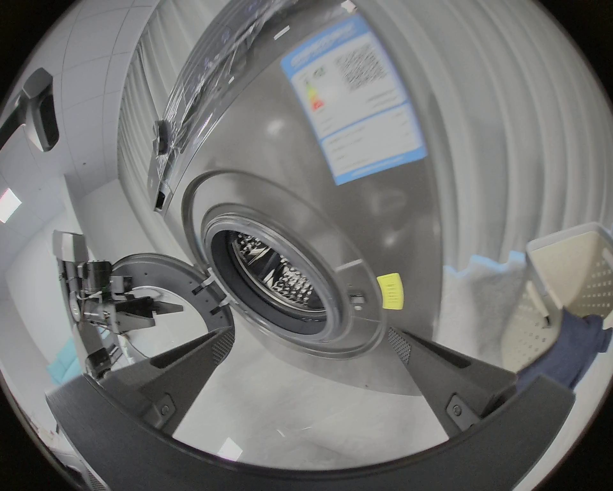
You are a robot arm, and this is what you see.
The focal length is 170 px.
What's the camera's distance to point column 184, row 328? Give it in centimeters.
Answer:
Depth: 38 centimetres.
Not the pixel distance, the real one: how far is point column 442, row 162 from point column 251, row 271? Give it in centimeters.
Answer:
That's roughly 49 centimetres.
Which lies at a shorter distance from the camera: point column 442, row 162 or point column 298, row 334?
Answer:
Closer: point column 442, row 162
Need depth of point column 251, row 271 from the camera. Give it in centimeters.
Answer:
Somewhere near 48 centimetres.
